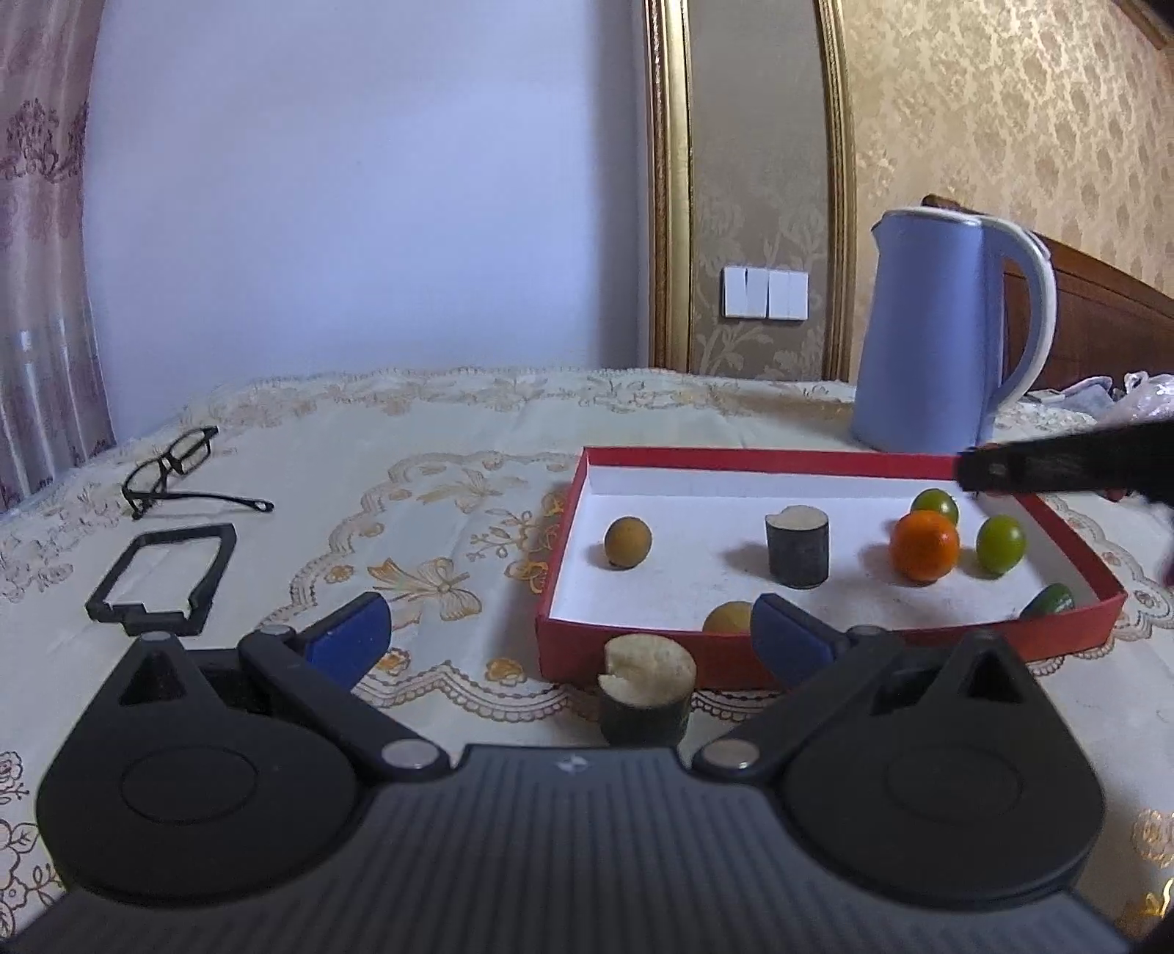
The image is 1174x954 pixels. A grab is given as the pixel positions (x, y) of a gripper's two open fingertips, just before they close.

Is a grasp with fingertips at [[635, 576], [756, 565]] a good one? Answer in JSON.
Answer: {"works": false, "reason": "finger_hits_object"}

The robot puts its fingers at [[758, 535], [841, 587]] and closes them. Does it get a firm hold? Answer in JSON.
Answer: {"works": true}

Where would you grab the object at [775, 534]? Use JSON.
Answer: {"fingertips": [[742, 551], [847, 571]]}

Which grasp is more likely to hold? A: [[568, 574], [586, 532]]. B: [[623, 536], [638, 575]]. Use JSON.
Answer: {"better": "B", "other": "misses"}

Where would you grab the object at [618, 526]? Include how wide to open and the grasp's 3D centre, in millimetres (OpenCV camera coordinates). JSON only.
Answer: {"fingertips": [[592, 551], [660, 555]], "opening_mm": 37, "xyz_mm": [30, 48, 293]}

